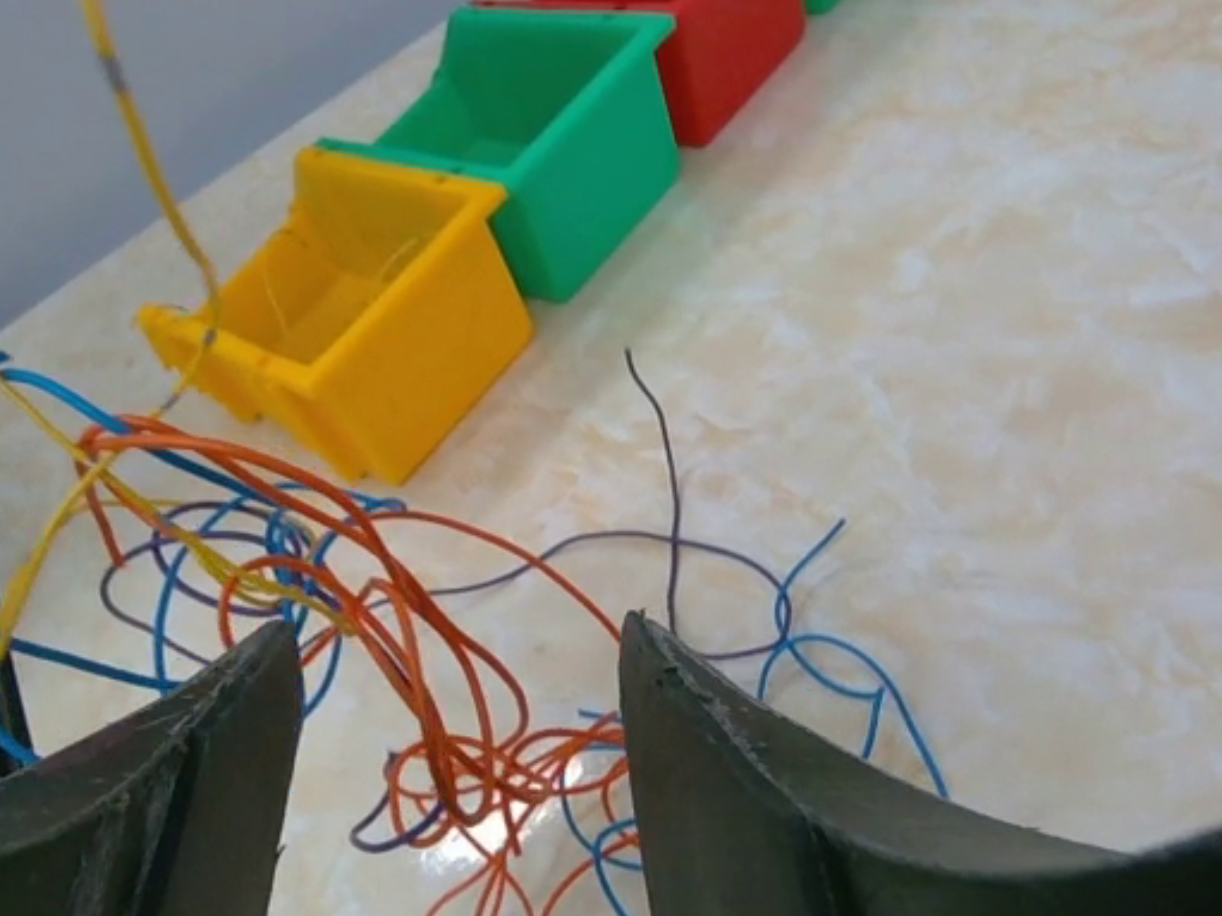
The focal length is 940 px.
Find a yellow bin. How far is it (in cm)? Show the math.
Pixel: (376, 314)
Edge pixels: (302, 439), (456, 174)
Apparent size = sqrt((456 - 302)^2 + (439 - 174)^2) = 306 px
Actual size ≈ 12.9 cm
Depth = focal length * actual size / apparent size = 940 * 12.9 / 306 = 39.6 cm
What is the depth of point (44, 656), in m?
0.425
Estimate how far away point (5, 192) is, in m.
0.657
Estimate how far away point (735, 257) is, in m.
0.425
